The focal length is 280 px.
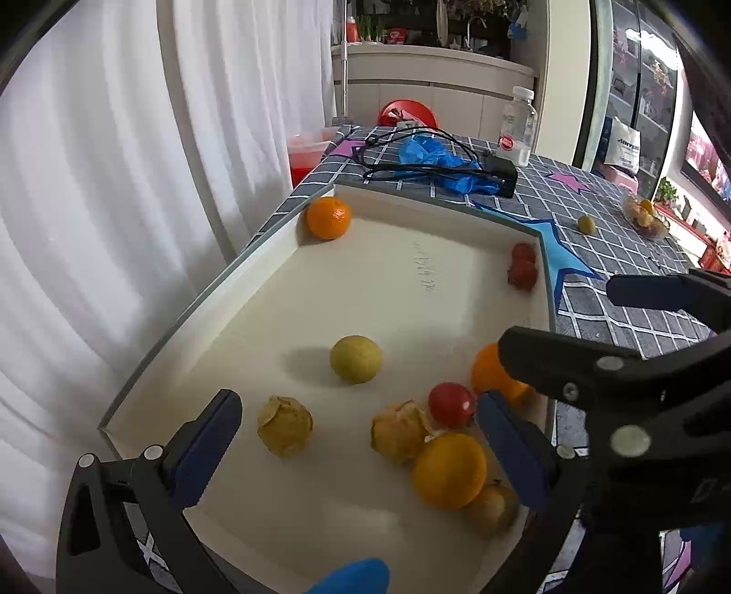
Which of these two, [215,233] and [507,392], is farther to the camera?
[215,233]

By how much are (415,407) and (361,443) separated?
0.122 ft

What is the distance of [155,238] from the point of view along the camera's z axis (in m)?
0.423

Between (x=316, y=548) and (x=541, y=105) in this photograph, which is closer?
(x=316, y=548)

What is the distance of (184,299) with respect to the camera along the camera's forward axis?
1.749ft

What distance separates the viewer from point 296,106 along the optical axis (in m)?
1.023

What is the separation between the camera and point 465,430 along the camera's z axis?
0.131 metres

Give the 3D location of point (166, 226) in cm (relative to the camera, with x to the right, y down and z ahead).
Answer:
(-38.0, -16.9, 44.2)

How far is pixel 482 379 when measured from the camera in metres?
0.130

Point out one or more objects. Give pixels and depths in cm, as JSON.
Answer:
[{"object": "red tomato", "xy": [451, 404], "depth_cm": 12.4}, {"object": "orange", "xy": [329, 217], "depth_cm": 22.5}, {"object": "small yellow fruit", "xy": [585, 224], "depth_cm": 25.8}, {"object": "shallow cream tray", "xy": [397, 201], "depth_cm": 24.6}, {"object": "yellow-green fruit", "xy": [356, 358], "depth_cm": 14.0}, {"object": "bottle", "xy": [519, 127], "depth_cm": 36.0}]

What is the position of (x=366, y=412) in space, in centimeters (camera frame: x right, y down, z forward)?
(0.4, 5.3, 14.2)

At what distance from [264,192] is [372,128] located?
1.308 ft

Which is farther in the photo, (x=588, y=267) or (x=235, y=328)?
(x=588, y=267)

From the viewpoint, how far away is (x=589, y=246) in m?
0.250

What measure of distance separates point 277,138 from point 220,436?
0.942 meters

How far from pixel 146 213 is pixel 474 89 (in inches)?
61.62

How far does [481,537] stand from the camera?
0.093 meters

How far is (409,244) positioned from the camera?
9.31 inches
